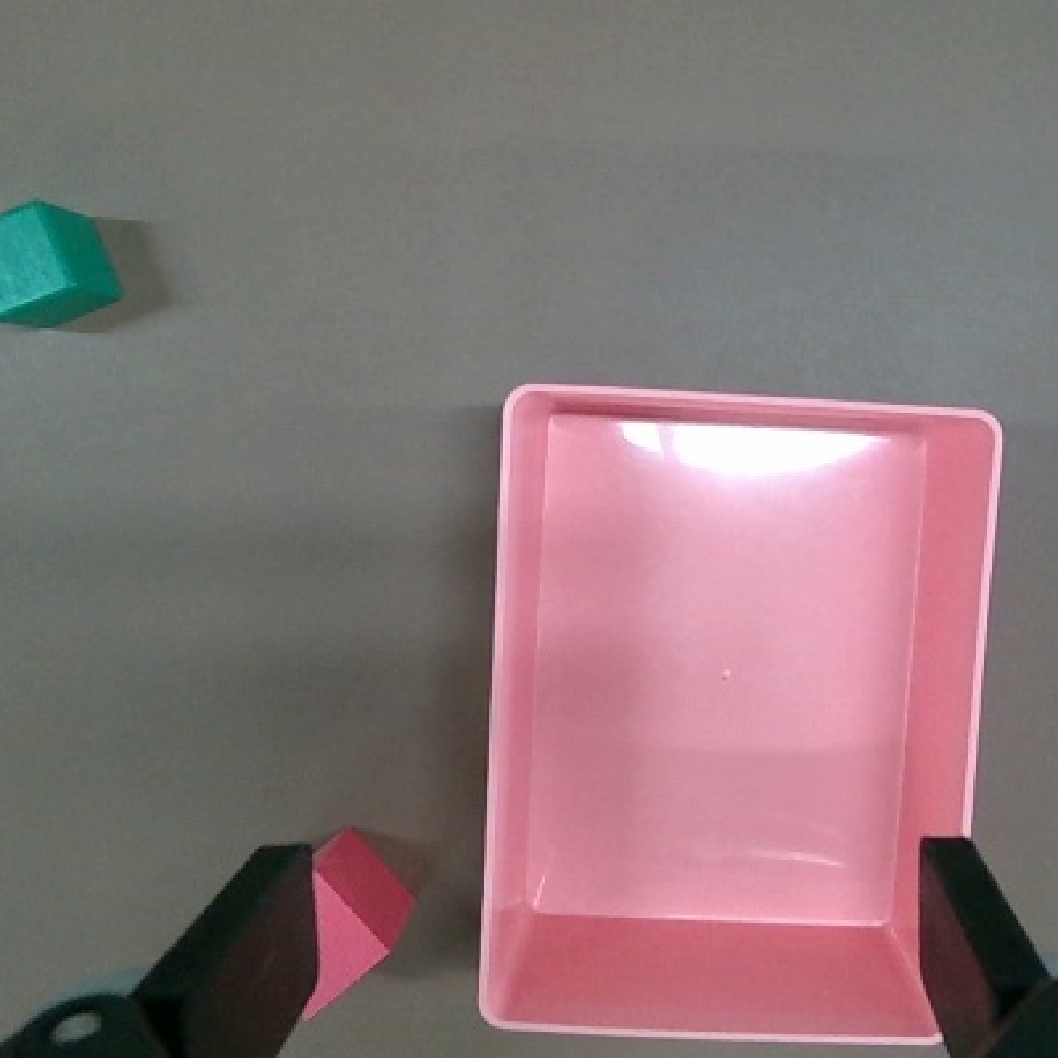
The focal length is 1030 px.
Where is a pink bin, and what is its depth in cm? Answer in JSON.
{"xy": [741, 646], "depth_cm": 59.2}
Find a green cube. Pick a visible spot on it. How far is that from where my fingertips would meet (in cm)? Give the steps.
Where the fingertips would meet: at (618, 858), depth ~ 16.4 cm
Green cube: at (35, 257), depth ~ 52.3 cm
Forward = object depth - fingertip depth = 52.3 - 16.4 = 35.9 cm
Right of the fingertips ~ -32.5 cm
Down from the fingertips ~ -17.7 cm
Distance = sqrt(forward**2 + right**2 + down**2) = sqrt(35.9**2 + (-32.5)**2 + (-17.7)**2) = 51.6 cm
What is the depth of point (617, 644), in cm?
59.1
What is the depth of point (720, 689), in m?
0.594
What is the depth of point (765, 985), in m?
0.544
